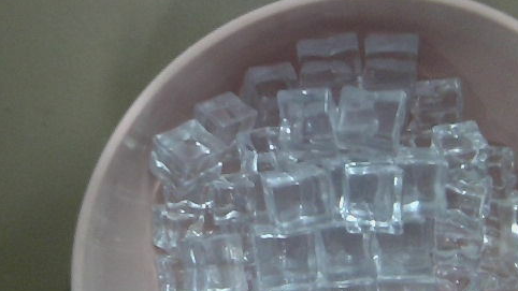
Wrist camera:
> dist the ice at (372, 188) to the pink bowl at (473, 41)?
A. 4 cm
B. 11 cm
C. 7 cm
C
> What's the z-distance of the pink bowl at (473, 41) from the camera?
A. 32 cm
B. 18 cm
B
